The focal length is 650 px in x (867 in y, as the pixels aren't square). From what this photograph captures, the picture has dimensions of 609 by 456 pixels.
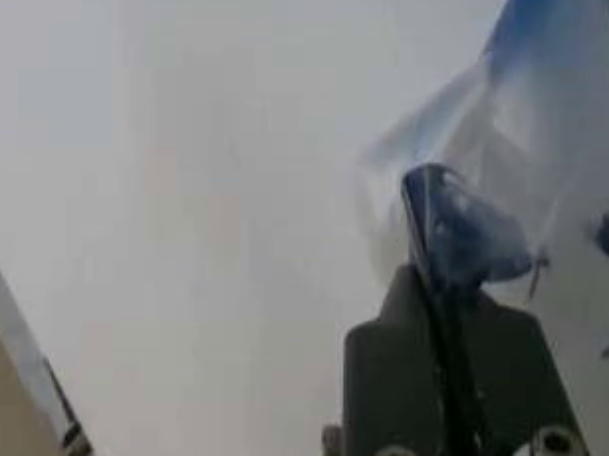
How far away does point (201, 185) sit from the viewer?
497 millimetres

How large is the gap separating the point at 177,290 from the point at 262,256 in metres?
0.127

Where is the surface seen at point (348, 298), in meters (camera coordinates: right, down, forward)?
(0.029, 0.035, 0.422)

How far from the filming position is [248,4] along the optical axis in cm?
40.7

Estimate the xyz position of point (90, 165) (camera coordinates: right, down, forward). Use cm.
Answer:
(-19.1, -4.1, 60.2)

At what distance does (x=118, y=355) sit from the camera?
0.690 m

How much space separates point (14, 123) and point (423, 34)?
49.4 centimetres

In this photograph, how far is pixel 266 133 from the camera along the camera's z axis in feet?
1.411

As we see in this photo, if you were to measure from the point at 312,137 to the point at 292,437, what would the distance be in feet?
0.662

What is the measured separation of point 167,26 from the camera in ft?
1.530

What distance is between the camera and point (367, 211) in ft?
1.267

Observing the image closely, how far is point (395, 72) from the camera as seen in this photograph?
1.137 feet

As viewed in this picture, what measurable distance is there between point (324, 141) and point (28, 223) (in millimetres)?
462

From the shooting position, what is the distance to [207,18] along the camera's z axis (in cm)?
43.6

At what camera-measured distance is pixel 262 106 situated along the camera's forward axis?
1.395ft

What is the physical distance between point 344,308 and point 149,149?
19.9 centimetres

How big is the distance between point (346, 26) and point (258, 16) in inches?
2.69

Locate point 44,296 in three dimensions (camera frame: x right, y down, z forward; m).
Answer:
(-0.300, 0.061, 0.772)
